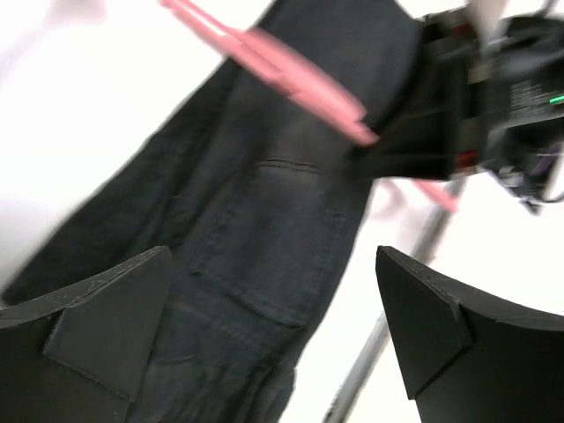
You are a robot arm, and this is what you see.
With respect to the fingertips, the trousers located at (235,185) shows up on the left side of the frame.
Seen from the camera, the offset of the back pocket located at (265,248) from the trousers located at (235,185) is 3 cm to the right, 5 cm down and 0 cm forward.
